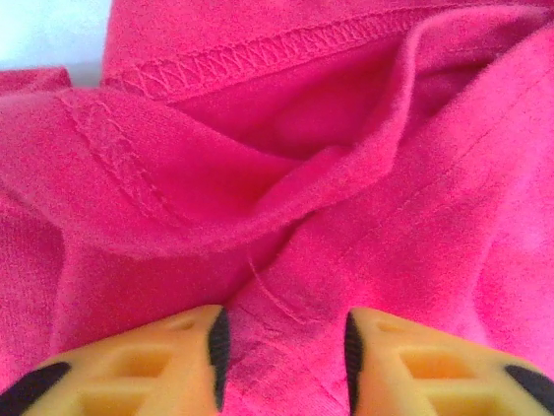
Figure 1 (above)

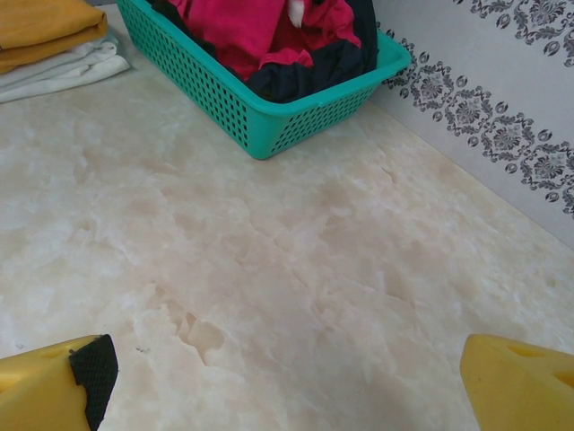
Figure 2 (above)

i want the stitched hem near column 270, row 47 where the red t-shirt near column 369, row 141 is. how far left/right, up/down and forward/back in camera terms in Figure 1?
right: 2.2 cm, down: 2.1 cm, forward: 0.1 cm

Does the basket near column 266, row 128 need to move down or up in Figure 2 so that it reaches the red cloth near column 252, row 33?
up

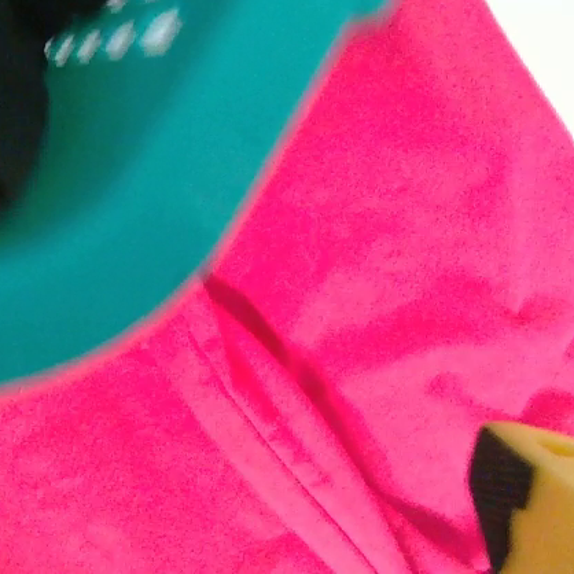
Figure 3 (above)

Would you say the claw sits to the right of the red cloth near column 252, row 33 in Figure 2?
yep

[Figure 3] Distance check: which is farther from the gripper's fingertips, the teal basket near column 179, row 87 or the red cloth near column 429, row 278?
the red cloth

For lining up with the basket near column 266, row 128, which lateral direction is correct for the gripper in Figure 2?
left

